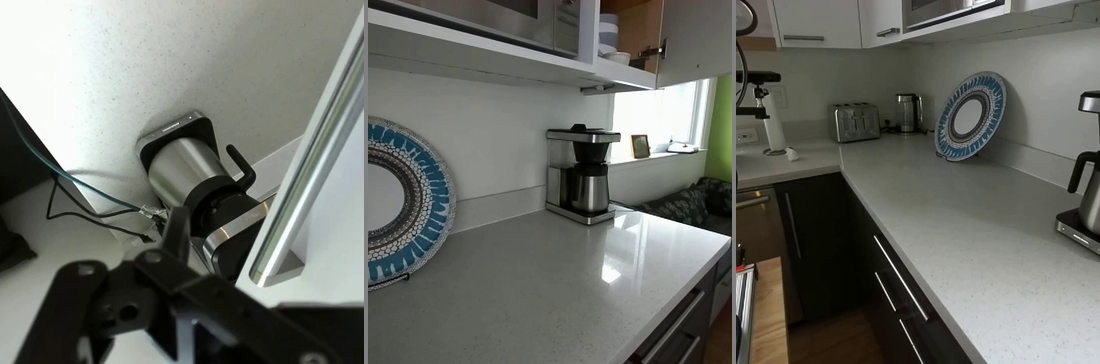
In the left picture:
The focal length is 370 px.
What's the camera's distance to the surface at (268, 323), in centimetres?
I'd estimate 7.8 cm.
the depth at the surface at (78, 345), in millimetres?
The camera is 83 mm from the surface at (78, 345).
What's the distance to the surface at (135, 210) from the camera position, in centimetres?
The surface at (135, 210) sits about 88.6 cm away.
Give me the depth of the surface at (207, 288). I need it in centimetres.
9.3 cm.
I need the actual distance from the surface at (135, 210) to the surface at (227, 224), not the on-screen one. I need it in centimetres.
Estimated: 32.7 cm.
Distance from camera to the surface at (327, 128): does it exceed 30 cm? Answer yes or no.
No.
